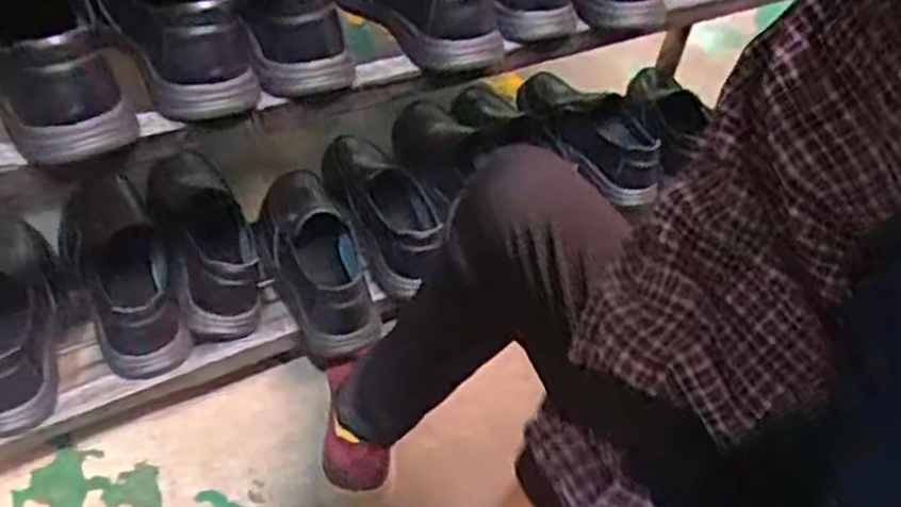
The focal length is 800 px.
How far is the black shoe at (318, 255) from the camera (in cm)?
93.4
